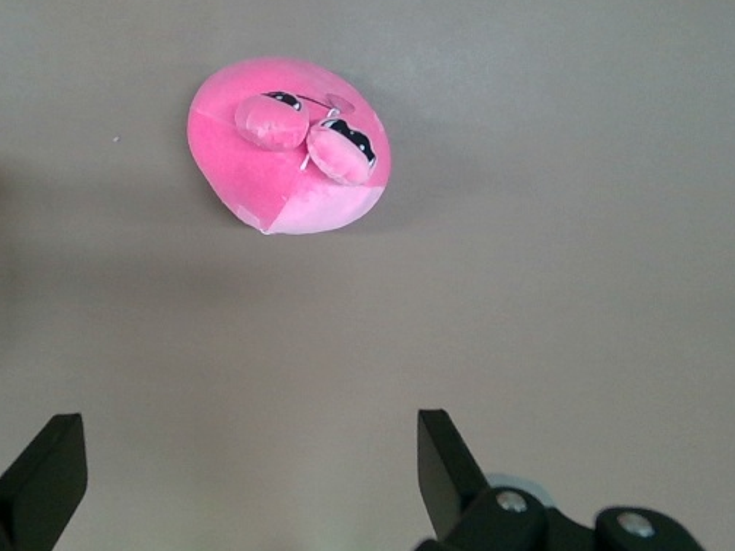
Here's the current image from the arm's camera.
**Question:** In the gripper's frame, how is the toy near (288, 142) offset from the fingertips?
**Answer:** Right: 12 millimeters; up: 85 millimeters; forward: 265 millimeters.

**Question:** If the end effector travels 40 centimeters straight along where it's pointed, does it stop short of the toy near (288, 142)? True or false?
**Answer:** False.

